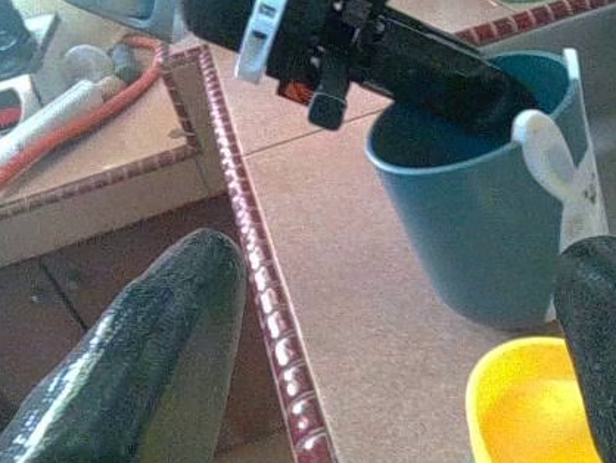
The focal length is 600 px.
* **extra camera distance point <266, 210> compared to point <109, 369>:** 32 centimetres.
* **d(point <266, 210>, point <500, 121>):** 19 centimetres.
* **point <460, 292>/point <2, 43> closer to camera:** Point <460, 292>.
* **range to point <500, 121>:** 23 centimetres.
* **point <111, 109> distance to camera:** 84 centimetres.
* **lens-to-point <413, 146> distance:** 24 centimetres.
